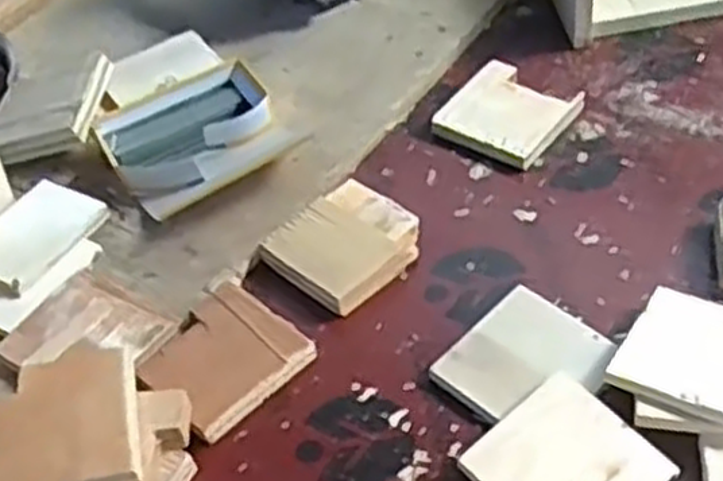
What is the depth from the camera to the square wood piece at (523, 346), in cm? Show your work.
Opposite edges: (486, 313), (596, 393)
Actual span across the view ≈ 8.4 cm
Apparent span = √((596 - 486)² + (393 - 313)²) = 136 px
Focal length ≈ 970 px
Depth = focal length · actual span / apparent span = 970 · 8.4 / 136 = 59.9 cm
